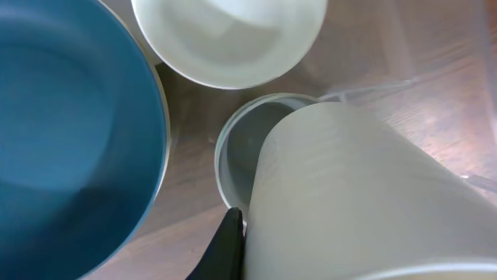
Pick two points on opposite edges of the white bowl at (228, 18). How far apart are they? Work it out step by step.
True size ≈ 11.3 cm
Edge pixels: (138, 24), (321, 24)
Size in pixels = 321 - 138 = 183 px
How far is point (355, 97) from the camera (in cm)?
26.4
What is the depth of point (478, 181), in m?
0.297
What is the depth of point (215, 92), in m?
0.247
